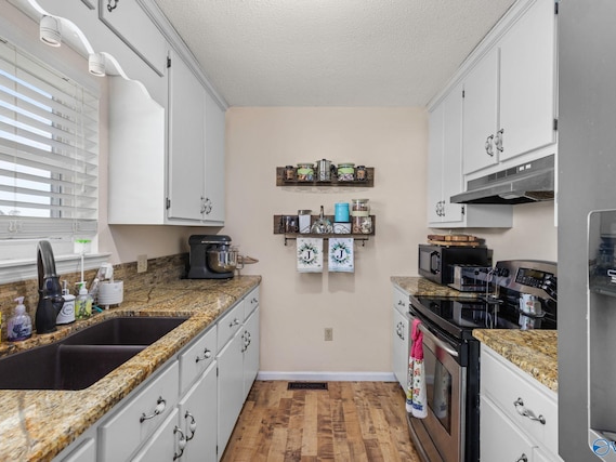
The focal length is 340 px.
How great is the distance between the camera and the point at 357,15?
1.69 meters

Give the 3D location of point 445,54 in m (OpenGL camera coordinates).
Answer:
(0.85, 1.09, -2.07)

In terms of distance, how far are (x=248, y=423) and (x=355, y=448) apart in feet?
2.40

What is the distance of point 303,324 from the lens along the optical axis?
296cm

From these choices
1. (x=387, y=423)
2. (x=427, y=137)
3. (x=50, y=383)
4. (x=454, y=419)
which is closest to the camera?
(x=50, y=383)

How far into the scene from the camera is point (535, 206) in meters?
2.05

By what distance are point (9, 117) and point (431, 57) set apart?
2.19 meters

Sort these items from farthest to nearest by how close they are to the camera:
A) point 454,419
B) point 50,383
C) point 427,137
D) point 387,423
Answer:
1. point 427,137
2. point 387,423
3. point 454,419
4. point 50,383

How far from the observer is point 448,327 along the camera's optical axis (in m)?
1.51

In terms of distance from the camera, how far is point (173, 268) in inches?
101

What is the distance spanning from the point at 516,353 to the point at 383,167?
2.08 meters

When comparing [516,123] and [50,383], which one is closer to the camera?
[50,383]

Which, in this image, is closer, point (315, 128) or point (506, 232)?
point (506, 232)

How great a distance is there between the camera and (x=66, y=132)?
161cm

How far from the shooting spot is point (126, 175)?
1.84 meters

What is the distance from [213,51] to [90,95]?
748mm

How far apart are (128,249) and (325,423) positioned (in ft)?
5.59

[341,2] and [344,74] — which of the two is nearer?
[341,2]

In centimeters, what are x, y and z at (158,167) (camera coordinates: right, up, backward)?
(-80, 34, -182)

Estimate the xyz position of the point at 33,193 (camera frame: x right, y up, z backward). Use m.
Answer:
(-1.14, 0.16, -1.41)

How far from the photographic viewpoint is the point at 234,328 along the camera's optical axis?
206 cm

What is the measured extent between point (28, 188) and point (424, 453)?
2.29 meters

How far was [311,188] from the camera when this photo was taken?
2.95 metres
